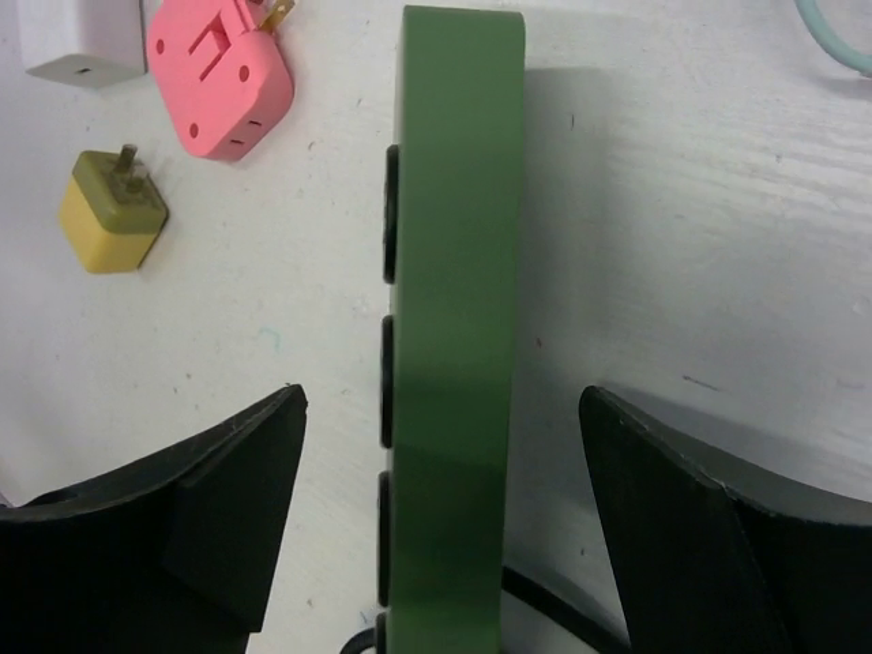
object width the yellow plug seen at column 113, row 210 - 2 inches
